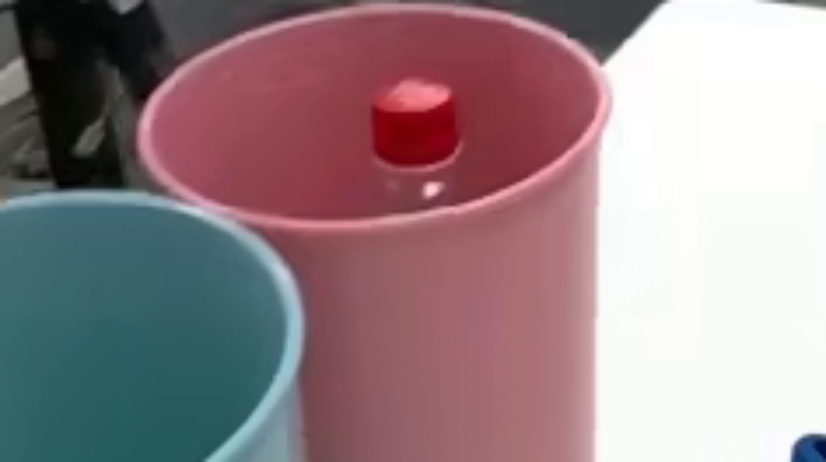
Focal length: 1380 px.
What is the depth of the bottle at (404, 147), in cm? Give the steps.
Real size ≈ 3.2 cm
Endpoints: (372, 147), (460, 147)
Apparent size = 460 - 372 = 88 px
Distance = focal length * real size / apparent size = 1380 * 3.2 / 88 = 50.2 cm
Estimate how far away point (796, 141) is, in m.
0.852
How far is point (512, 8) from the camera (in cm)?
309.8
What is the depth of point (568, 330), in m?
0.466
